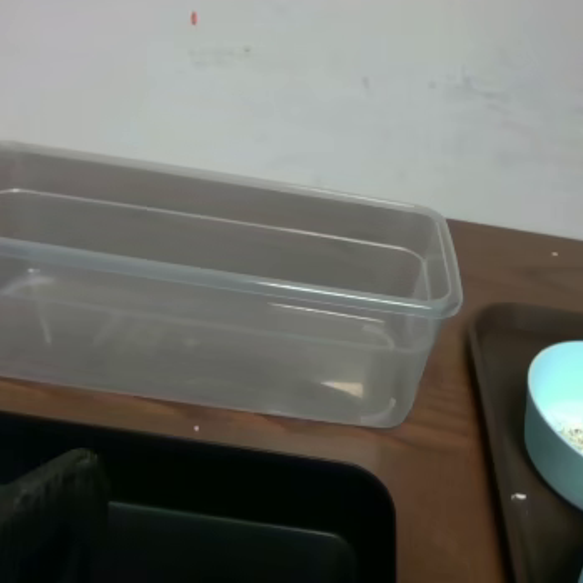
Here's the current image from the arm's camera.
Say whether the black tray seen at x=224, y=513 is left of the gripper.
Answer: yes
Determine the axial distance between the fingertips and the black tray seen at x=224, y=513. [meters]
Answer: Around 0.113m to go.
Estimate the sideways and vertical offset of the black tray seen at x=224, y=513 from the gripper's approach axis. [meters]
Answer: The gripper should go 0.067m left and 0.140m down.
